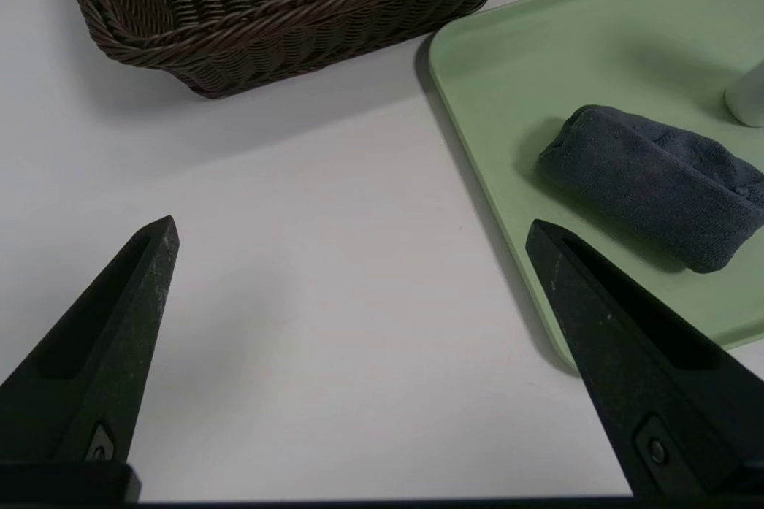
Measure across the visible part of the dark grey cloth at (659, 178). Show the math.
Real size ≈ 6.4 cm
Endpoints: (629, 228), (689, 131)
Size in the image = sqrt((689 - 629)^2 + (228 - 131)^2) = 114 px
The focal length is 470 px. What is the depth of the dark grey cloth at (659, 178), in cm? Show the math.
Distance from the camera = focal length * real size / size in the image = 470 * 6.4 / 114 = 26.4 cm
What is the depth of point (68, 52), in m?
0.38
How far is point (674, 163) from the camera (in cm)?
25.9
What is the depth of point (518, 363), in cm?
28.8
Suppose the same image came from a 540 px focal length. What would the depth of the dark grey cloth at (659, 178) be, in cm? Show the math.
Distance from the camera = focal length * real size / size in the image = 540 * 6.4 / 114 = 30.3 cm
